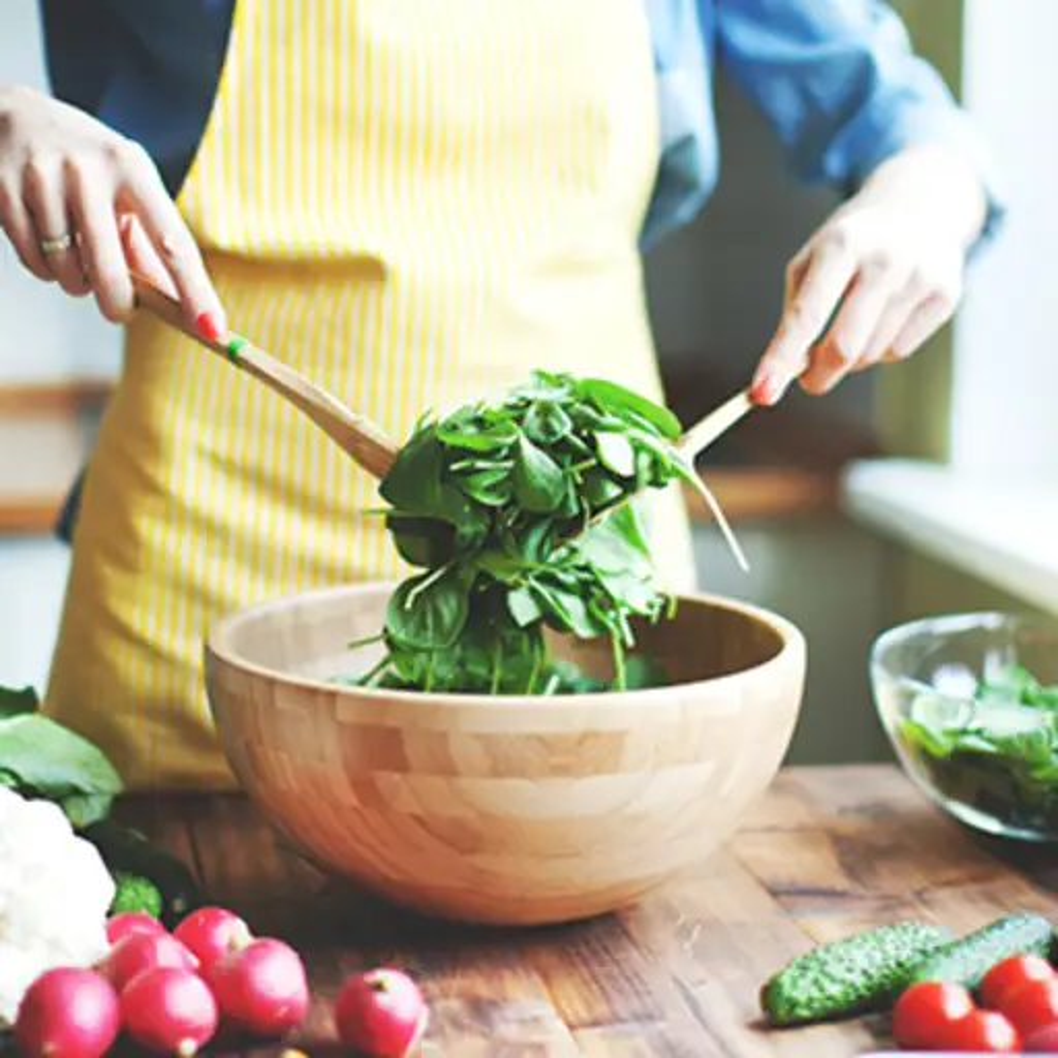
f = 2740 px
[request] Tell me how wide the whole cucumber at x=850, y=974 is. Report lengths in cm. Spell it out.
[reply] Three centimetres.
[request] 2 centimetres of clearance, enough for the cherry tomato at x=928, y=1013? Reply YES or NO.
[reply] NO.
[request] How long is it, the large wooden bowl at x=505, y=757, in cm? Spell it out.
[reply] Twenty-four centimetres.
